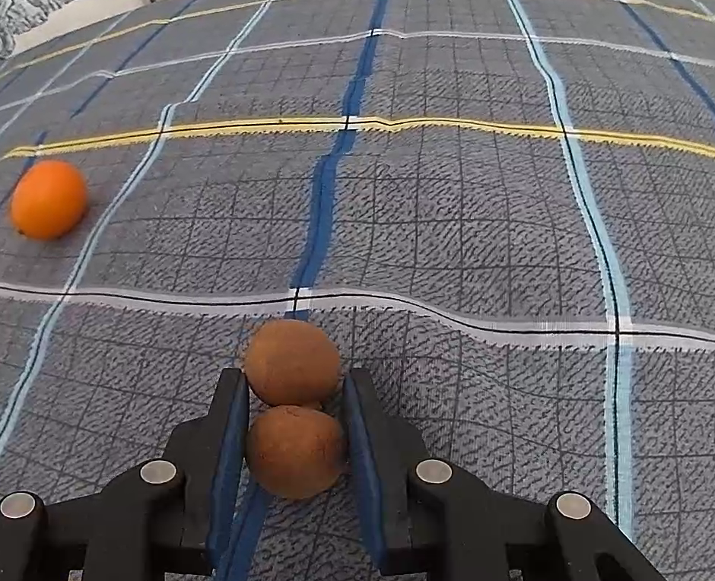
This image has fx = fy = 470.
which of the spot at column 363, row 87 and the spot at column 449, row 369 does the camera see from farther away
spot at column 363, row 87
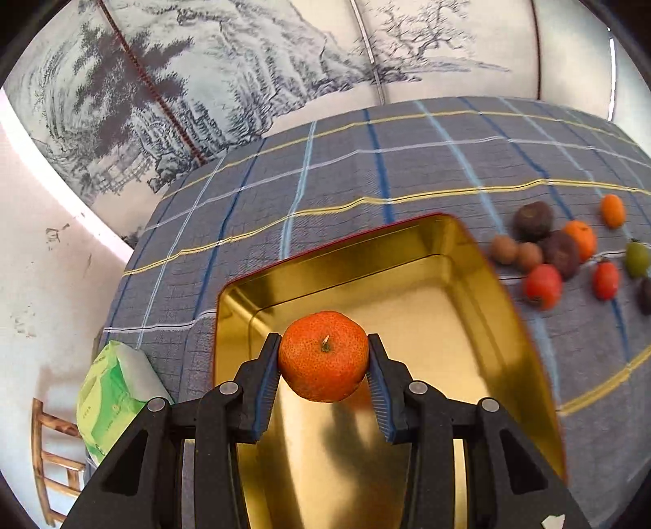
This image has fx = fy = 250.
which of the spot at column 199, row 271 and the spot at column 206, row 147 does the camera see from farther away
spot at column 206, row 147
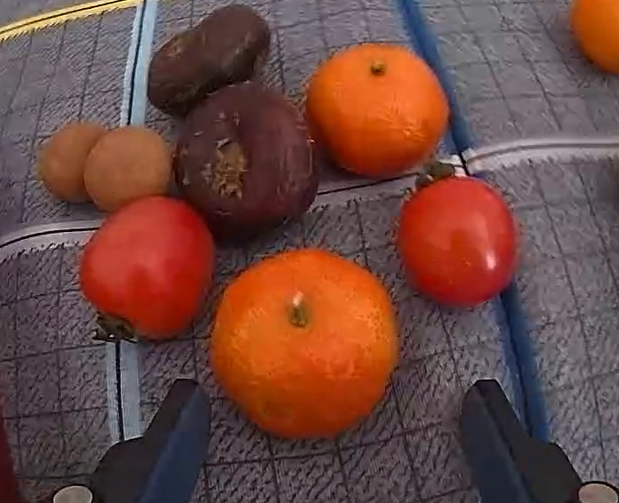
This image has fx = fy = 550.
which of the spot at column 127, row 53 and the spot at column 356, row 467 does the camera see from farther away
spot at column 127, row 53
